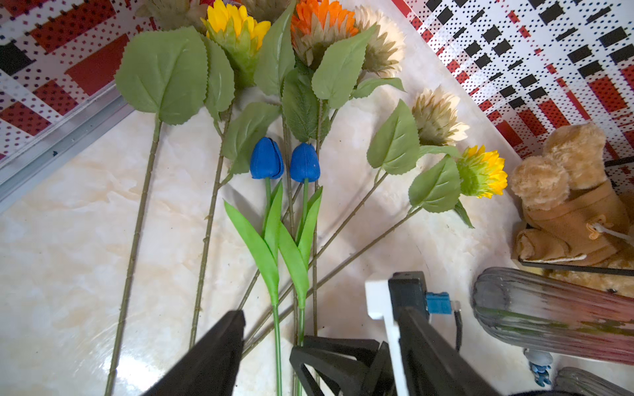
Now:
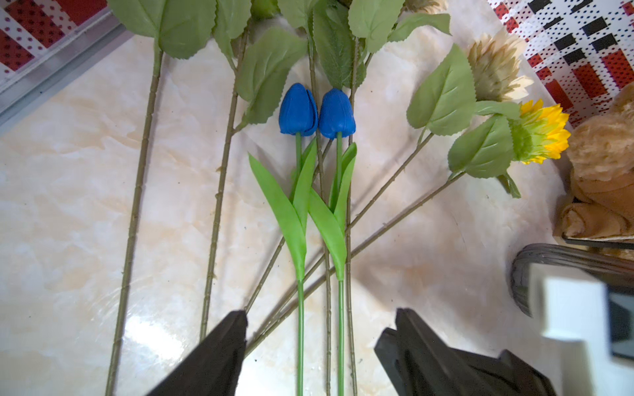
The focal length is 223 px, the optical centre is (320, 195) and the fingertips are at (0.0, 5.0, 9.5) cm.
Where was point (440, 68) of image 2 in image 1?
[390, 119]
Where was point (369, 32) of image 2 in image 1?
[331, 95]
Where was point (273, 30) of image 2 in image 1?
[253, 102]
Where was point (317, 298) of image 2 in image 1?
[286, 327]
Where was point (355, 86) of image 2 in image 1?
[320, 138]
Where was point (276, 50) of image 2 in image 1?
[255, 117]
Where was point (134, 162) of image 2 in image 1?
[134, 213]
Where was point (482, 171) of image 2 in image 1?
[434, 206]
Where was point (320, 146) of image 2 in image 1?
[291, 190]
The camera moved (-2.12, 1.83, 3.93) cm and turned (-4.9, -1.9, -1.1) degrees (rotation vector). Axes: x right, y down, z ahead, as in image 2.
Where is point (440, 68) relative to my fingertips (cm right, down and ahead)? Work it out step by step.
Same point in image 1: (390, 119)
Lens distortion: small, but non-square pixels can throw off triangulation
Depth by eye ≈ 24.1 cm
Right of the camera ≈ 12.9 cm
Down from the camera ≈ -12.9 cm
From the fingertips = (right, down, depth) - fingertips = (12.9, -12.9, 24.1) - (0.0, 5.0, 9.5) = (12.9, -17.9, 14.6) cm
Between the fingers? no
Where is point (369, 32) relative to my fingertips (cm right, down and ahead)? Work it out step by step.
Same point in image 1: (331, 95)
Lens distortion: small
Corrected for the turn = (331, 95) rotated by (4.9, 1.9, 1.1) degrees = (341, 71)
Disparity in y = 71 - 32 = 39 px
Pixels from centre = 71 - 195 = -124 px
Depth = (focal length * move down - pixels from centre * move ahead) / disparity = (223 * 1.83 - (-124) * 3.93) / 39 = (408.09 - (-487.32)) / 39 = 895.41 / 39 = 23.0 cm
Right of the camera ≈ 5.1 cm
Down from the camera ≈ -15.8 cm
From the fingertips = (right, down, depth) - fingertips = (5.1, -15.8, 23.0) - (0.0, 5.0, 9.5) = (5.1, -20.8, 13.5) cm
Between the fingers? no
